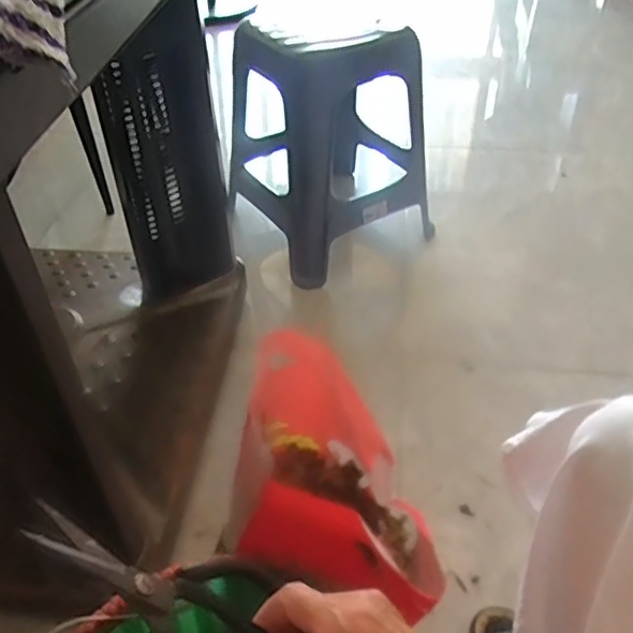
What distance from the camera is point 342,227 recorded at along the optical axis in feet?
4.147

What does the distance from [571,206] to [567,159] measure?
1.322ft

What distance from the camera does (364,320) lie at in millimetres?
1243

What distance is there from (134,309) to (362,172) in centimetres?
80.1

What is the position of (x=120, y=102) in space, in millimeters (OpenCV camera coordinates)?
(-281, -307, 931)

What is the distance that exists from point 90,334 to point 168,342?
0.121 m

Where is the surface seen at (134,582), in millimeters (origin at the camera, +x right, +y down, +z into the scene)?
(-90, 131, 321)

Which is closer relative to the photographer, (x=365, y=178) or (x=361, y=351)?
(x=361, y=351)

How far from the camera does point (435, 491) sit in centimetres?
93.2

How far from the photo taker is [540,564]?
1.603ft

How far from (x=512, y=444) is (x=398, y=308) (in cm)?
65.5

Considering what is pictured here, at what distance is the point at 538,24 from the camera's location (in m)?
2.526

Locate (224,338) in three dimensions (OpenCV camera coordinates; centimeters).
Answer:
(-15.1, 3.6, 106.9)

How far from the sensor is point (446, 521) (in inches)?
35.20

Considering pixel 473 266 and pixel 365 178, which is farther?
pixel 365 178

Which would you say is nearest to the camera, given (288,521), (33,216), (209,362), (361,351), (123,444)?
(288,521)

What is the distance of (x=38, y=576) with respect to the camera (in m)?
0.794

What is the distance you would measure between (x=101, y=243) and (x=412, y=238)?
0.761 meters

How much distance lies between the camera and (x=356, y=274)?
4.254 ft

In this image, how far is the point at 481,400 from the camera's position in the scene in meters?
1.071

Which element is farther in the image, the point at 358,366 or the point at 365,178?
the point at 365,178

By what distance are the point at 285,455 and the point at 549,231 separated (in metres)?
0.983

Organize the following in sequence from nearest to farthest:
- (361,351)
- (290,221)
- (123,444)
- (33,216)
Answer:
1. (123,444)
2. (361,351)
3. (290,221)
4. (33,216)
